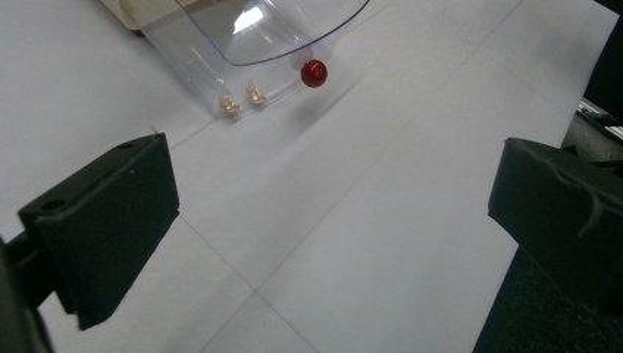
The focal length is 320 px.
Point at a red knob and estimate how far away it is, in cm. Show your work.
Position in the image: (313, 72)
Opposite edges: (304, 63), (324, 83)
Size in the image = √((324 − 304)² + (83 − 63)²) = 28 px
Actual size ≈ 1.7 cm
Depth = focal length × actual size ÷ size in the image = 320 × 1.7 ÷ 28 = 19.4 cm
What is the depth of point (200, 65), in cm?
22.1
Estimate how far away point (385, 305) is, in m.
0.17
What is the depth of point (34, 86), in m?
0.19
